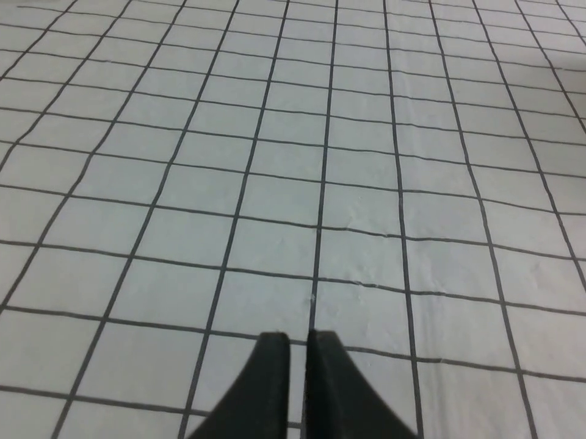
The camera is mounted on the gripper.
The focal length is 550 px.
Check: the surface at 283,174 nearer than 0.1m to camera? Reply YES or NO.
NO

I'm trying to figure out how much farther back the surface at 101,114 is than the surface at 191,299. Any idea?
0.110m

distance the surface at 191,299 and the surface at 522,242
0.191m

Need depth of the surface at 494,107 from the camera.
0.433m

